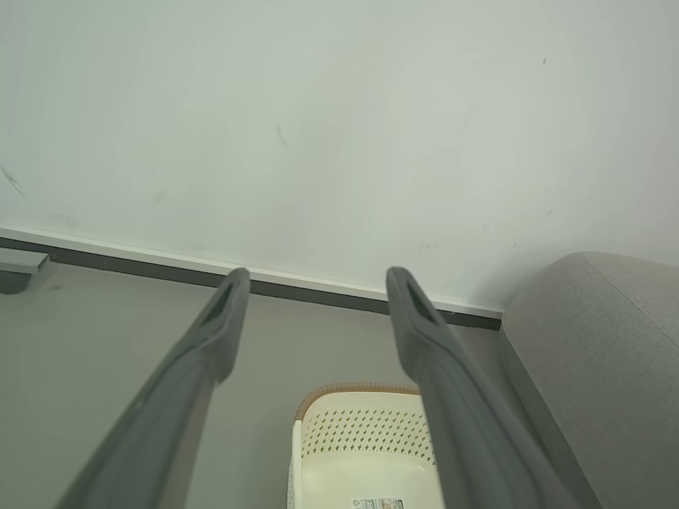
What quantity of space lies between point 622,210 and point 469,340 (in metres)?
0.423

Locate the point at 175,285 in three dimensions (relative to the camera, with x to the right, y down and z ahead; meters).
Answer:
(-0.337, 0.066, 0.683)

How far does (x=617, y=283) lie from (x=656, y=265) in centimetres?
13.5

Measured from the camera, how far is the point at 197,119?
53.0cm

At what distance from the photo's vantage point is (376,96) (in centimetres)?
55.0

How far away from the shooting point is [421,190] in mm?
658

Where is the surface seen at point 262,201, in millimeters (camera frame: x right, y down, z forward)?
(-143, -98, 626)

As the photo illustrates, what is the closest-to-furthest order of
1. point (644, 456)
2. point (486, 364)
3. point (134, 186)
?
1. point (644, 456)
2. point (134, 186)
3. point (486, 364)

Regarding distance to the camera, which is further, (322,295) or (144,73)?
(322,295)

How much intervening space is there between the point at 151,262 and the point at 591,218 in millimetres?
915

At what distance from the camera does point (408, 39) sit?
20.13 inches

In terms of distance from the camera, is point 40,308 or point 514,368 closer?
point 40,308

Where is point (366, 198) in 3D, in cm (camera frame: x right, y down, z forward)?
(4.9, -10.5, 65.2)

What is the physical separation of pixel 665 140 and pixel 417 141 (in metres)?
0.490

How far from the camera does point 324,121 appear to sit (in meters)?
0.561

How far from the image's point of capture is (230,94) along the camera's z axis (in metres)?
0.516

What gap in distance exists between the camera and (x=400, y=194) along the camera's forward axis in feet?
2.156

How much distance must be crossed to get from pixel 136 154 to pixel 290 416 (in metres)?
0.499

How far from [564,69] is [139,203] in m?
0.760

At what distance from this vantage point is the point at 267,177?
1.969 ft

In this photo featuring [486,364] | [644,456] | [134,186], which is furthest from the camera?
[486,364]

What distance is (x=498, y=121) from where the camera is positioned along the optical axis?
604mm
